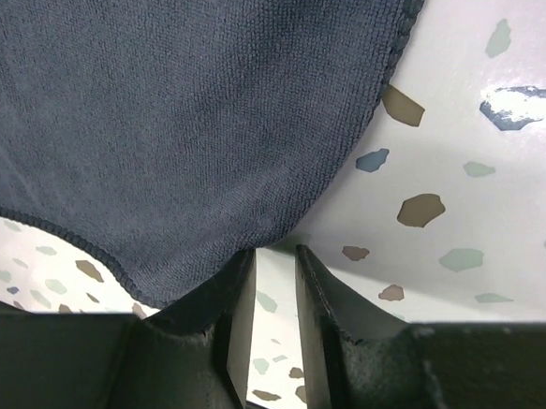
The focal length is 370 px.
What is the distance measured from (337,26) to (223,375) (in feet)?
0.294

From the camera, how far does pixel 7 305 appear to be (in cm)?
28.8

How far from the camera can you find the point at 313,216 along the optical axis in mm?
140

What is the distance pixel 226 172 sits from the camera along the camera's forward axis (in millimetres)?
135

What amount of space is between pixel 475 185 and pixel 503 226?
1.8 centimetres

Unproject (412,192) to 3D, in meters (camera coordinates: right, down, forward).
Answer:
(0.046, -0.004, 0.120)

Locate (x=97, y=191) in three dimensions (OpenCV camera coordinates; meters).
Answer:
(-0.078, -0.006, 0.166)

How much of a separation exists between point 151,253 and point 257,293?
2.10 inches

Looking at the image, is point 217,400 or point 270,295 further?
point 270,295

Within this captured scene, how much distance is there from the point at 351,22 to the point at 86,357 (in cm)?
9.5

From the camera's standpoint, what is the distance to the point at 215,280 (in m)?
0.103

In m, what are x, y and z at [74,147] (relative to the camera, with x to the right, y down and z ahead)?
(-0.084, -0.024, 0.156)

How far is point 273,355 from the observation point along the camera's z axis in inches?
7.93

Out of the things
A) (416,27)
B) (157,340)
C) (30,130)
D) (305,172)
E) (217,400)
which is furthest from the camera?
(30,130)

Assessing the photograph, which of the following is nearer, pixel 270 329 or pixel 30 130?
pixel 30 130

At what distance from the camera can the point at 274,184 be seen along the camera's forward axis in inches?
5.01

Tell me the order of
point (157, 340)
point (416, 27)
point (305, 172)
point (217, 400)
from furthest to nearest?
point (305, 172)
point (416, 27)
point (217, 400)
point (157, 340)

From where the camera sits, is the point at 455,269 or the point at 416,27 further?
the point at 455,269

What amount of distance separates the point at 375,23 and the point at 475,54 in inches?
1.07

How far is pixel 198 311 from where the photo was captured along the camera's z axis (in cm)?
8.1

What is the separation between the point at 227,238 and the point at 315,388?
6.8 centimetres

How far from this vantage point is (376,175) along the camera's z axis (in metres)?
0.121

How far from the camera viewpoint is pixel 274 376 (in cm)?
21.4
